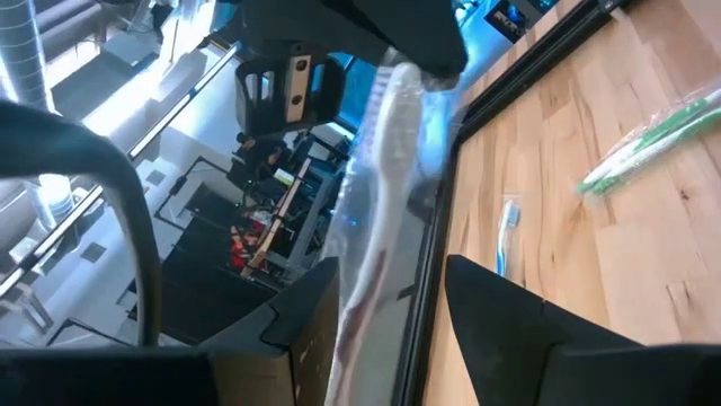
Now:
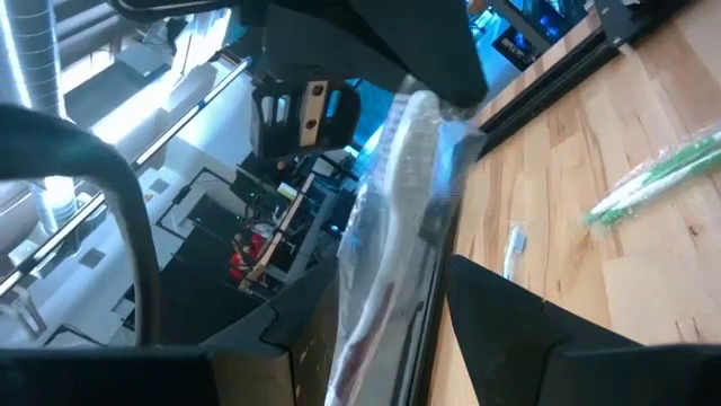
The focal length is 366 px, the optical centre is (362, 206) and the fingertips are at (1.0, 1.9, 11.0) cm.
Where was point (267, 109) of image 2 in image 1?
[252, 87]
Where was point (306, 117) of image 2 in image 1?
[292, 93]
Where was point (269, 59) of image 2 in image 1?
[251, 35]
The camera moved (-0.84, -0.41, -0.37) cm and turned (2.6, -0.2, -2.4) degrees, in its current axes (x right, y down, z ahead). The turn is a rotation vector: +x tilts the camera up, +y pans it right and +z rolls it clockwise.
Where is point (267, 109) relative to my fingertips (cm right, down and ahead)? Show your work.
Same point in image 1: (252, 87)
Lens distortion: small
With the camera's turn undone = (252, 87) rotated by (-2.6, 0.2, 2.4) degrees = (260, 101)
Disparity in y = 101 - 109 = -8 px, too small to triangulate
Estimated depth ≈ 17.0 cm
Right of the camera = (x - centre x) · depth / focal length = (267 - 362) · 17.0 / 366 = -4.4 cm
Down from the camera = (y - centre y) · depth / focal length = (109 - 206) · 17.0 / 366 = -4.5 cm
From the fingertips = (right, down, depth) - fingertips = (-4.4, -4.5, 17.0) - (1.0, 1.9, 11.0) = (-5.4, -6.4, 6.0) cm
Between the fingers? no
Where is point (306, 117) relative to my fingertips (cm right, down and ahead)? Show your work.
Same point in image 1: (292, 93)
Lens distortion: small
With the camera's turn undone = (292, 93) rotated by (-2.6, 0.2, 2.4) degrees = (299, 108)
Disparity in y = 108 - 117 = -9 px, too small to triangulate
Estimated depth ≈ 17.4 cm
Right of the camera = (x - centre x) · depth / focal length = (306 - 362) · 17.4 / 366 = -2.7 cm
Down from the camera = (y - centre y) · depth / focal length = (117 - 206) · 17.4 / 366 = -4.2 cm
From the fingertips = (right, down, depth) - fingertips = (-2.7, -4.2, 17.4) - (1.0, 1.9, 11.0) = (-3.7, -6.1, 6.4) cm
Between the fingers? no
